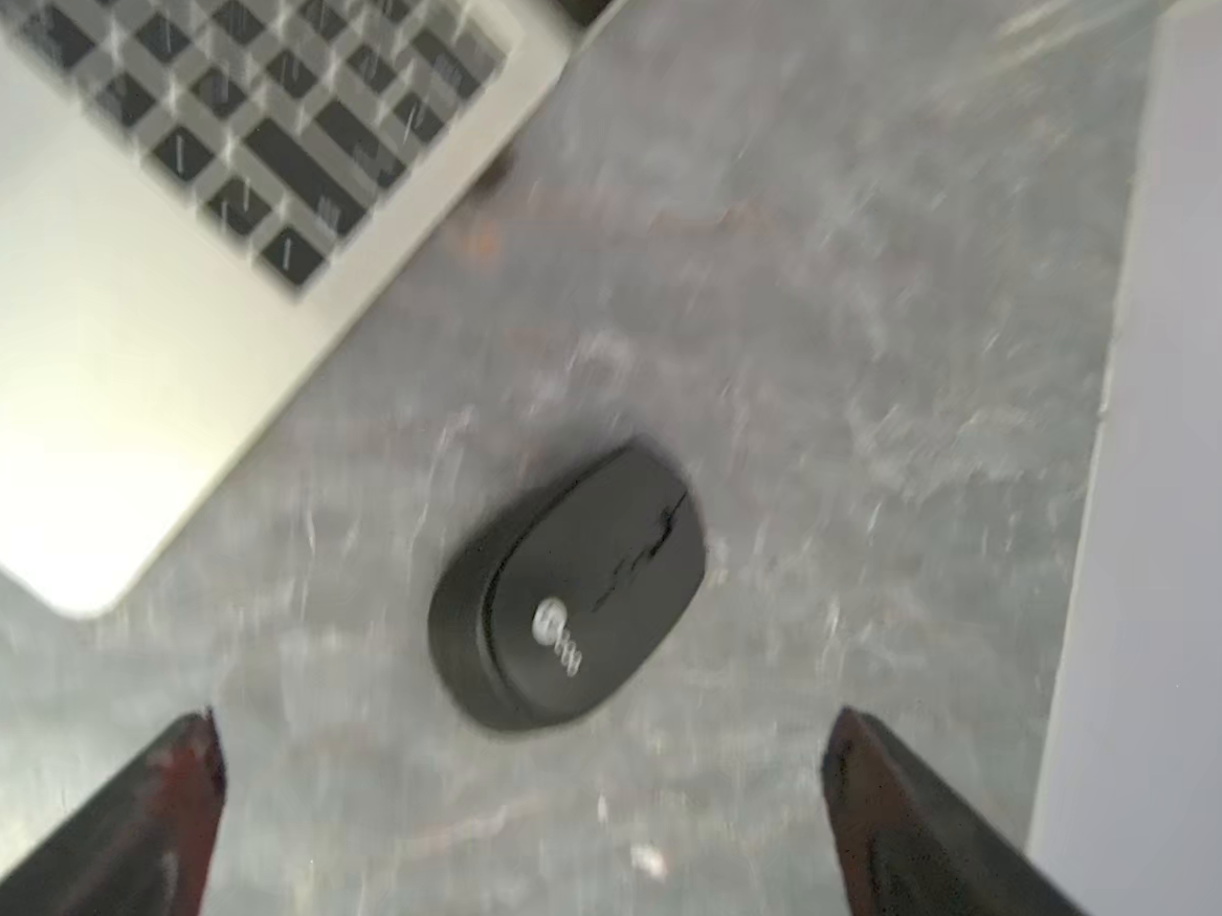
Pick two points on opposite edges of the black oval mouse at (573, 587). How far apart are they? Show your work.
Real size ~ 9.9 cm
Opposite edges: (447, 692), (691, 491)
Size in pixels = sqrt((691 - 447)**2 + (692 - 491)**2) = 316 px
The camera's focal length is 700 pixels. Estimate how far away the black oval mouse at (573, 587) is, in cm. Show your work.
Distance = focal length * real size / size in pixels = 700 * 9.9 / 316 = 21.9 cm
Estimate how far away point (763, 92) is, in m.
0.277
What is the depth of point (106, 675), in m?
0.190
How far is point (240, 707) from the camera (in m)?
0.201
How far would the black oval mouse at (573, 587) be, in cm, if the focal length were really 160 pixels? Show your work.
Distance = focal length * real size / size in pixels = 160 * 9.9 / 316 = 5.0 cm
